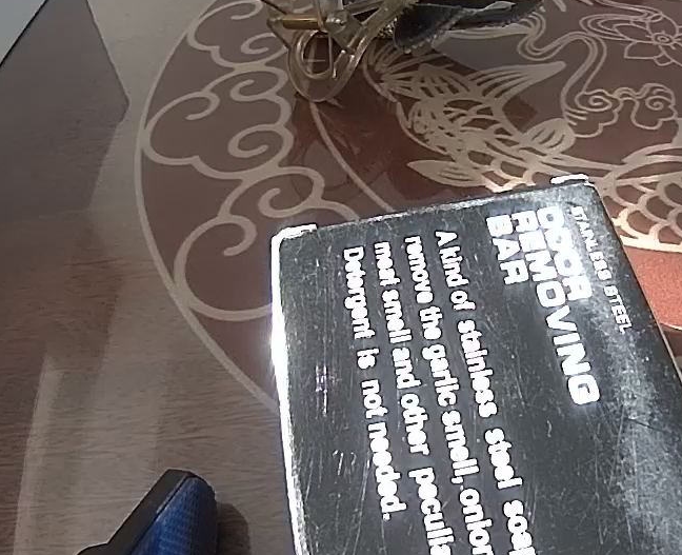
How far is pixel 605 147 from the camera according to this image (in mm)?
158

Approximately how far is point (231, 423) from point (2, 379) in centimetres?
6.7

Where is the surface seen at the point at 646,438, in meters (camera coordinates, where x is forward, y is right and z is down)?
(0.079, 0.041, 0.022)

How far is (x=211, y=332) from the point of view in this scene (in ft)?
0.473

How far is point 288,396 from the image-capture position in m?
0.092

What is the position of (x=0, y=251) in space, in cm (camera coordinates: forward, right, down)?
(17.6, -10.3, -0.8)

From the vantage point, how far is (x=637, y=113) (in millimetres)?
164

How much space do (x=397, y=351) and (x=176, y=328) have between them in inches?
2.77

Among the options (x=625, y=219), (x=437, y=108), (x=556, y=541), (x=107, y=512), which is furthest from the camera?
(x=437, y=108)

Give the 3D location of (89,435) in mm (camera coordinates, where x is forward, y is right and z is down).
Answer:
(134, -57, 34)

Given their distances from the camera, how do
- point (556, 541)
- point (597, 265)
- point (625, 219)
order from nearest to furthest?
point (556, 541)
point (597, 265)
point (625, 219)

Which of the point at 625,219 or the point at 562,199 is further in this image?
the point at 625,219

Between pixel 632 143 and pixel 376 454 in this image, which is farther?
pixel 632 143

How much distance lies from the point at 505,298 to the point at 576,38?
0.134 metres

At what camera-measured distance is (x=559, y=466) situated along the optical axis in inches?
3.13

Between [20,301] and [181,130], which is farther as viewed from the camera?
[181,130]

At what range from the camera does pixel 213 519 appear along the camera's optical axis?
115 millimetres

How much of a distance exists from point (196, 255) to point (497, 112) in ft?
0.293

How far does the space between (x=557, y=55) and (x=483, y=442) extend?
145 millimetres

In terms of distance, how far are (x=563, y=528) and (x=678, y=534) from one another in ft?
0.050

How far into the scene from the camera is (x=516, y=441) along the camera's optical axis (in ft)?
0.270

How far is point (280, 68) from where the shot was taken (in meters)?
0.202

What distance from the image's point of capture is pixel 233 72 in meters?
0.205
